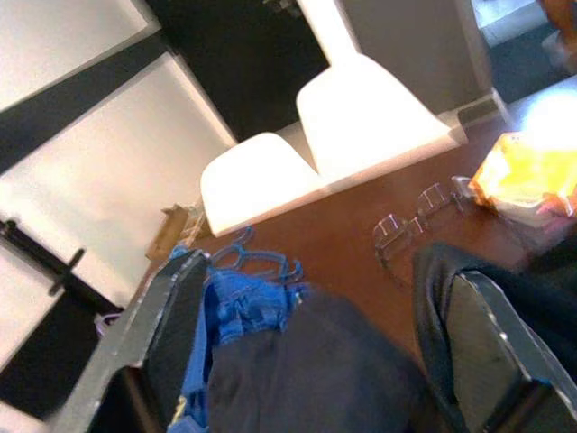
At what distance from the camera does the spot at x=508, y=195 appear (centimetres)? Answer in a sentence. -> The spot at x=508, y=195 sits about 45.4 cm away.
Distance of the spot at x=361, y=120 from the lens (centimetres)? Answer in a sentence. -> The spot at x=361, y=120 sits about 100.5 cm away.
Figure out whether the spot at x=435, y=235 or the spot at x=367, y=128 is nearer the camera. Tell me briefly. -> Should be the spot at x=435, y=235.
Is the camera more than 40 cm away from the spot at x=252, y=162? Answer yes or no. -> Yes.
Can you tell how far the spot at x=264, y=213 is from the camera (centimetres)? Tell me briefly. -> Estimated at 88.5 cm.
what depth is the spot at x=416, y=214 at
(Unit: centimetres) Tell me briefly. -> Roughly 53.6 cm.
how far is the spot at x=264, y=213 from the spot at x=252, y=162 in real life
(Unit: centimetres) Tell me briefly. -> Best guess: 13.0 cm.
